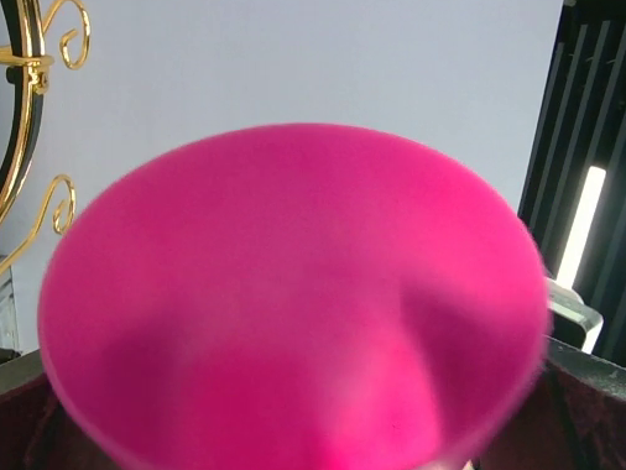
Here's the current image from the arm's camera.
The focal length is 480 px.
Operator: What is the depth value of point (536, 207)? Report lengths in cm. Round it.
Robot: 270 centimetres
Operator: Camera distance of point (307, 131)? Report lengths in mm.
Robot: 109 millimetres
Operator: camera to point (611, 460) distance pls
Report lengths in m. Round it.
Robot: 0.07 metres
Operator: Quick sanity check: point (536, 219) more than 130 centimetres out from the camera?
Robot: yes
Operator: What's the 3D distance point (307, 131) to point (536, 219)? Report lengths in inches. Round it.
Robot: 113 inches
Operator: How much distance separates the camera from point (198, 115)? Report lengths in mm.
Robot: 795 millimetres
